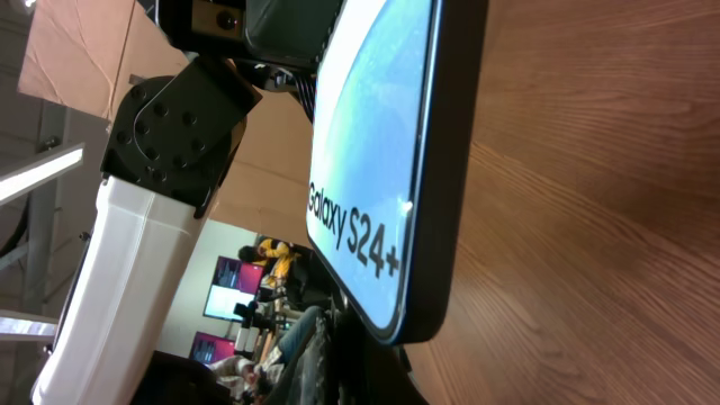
The distance separating the phone seen at (398, 73) from the fingertips is 6.8 centimetres.
